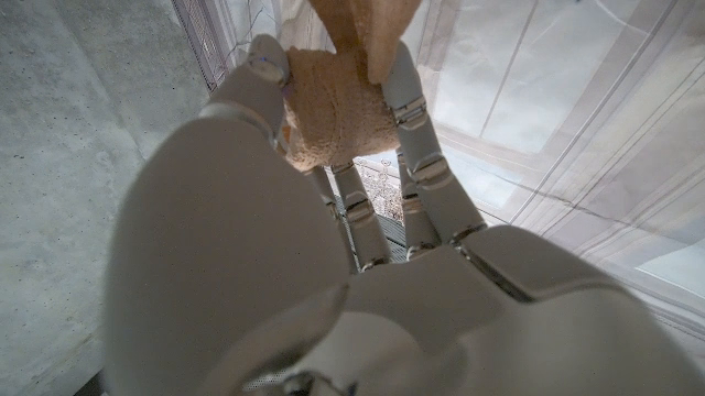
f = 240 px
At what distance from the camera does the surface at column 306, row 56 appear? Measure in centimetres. 10.9 centimetres from the camera.
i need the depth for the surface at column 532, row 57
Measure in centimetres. I'd estimate 27.7 centimetres.
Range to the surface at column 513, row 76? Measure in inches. 11.6 inches, roughly.
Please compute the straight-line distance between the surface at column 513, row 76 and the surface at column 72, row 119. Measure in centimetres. I'd say 98.6 centimetres.
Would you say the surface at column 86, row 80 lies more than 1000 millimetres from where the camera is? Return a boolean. False
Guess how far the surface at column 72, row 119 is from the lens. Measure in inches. Looks like 25.3 inches.
